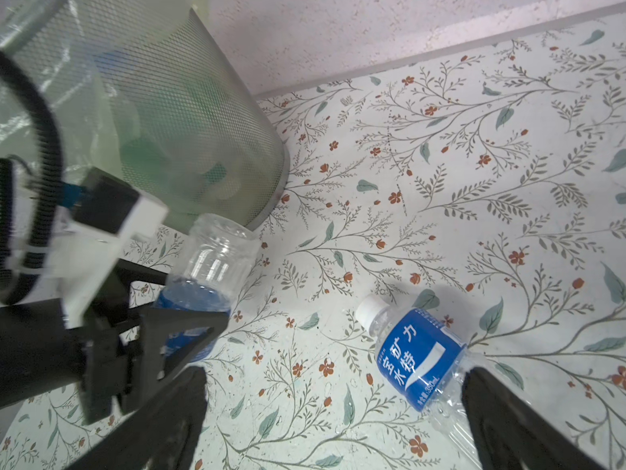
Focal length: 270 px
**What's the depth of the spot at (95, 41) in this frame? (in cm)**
About 22.5 cm from the camera.

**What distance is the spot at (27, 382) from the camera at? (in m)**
0.172 m, roughly.

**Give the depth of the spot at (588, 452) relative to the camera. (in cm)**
17.9 cm, roughly.

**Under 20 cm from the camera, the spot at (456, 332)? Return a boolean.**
False

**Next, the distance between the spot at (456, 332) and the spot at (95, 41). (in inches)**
I get 15.1 in.

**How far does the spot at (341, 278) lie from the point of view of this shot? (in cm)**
It's roughly 32.7 cm from the lens.

